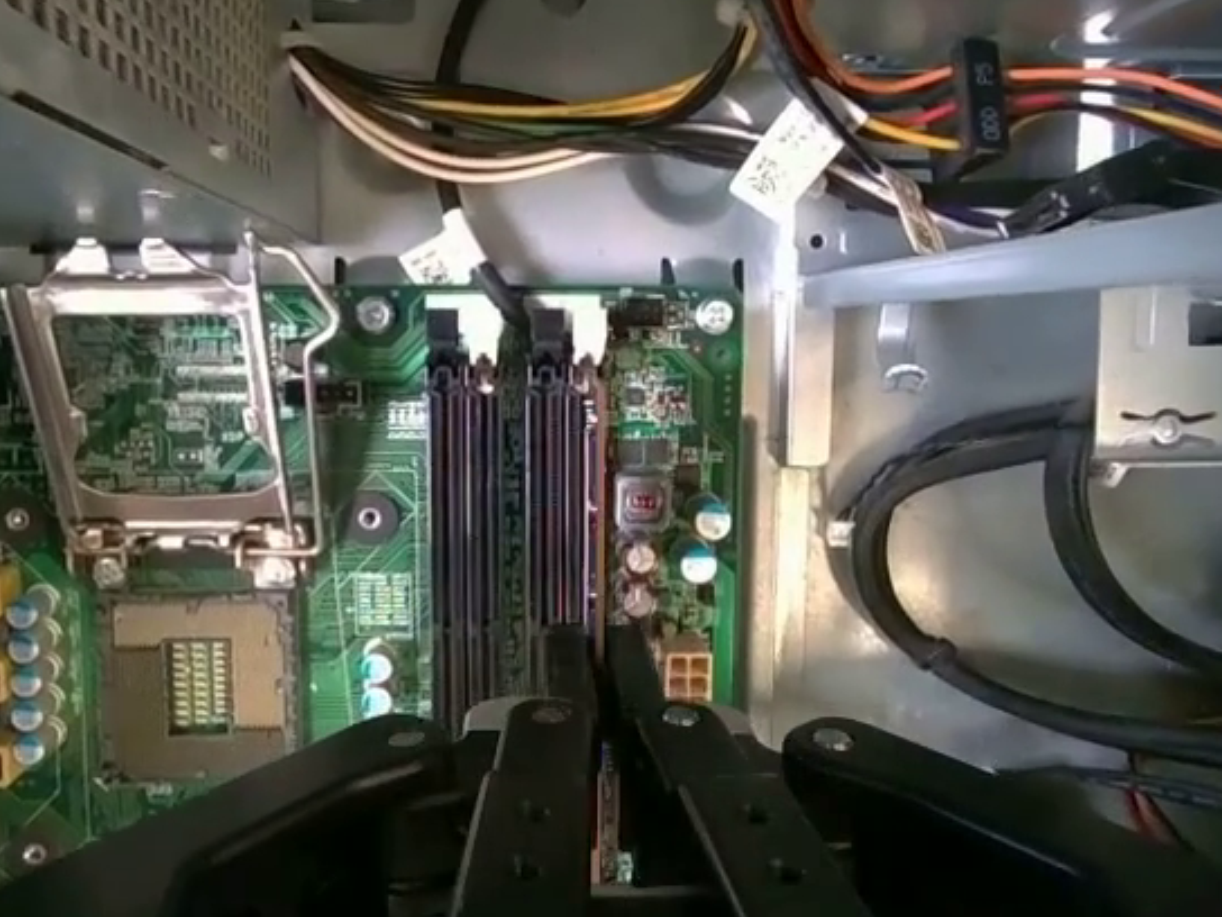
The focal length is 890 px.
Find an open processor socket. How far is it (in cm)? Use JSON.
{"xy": [192, 677], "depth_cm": 19.2}
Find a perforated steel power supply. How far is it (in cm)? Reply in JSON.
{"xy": [41, 19], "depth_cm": 7.6}
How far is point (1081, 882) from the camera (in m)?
0.080
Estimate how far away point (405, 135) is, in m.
0.178
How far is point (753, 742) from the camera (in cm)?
11.2
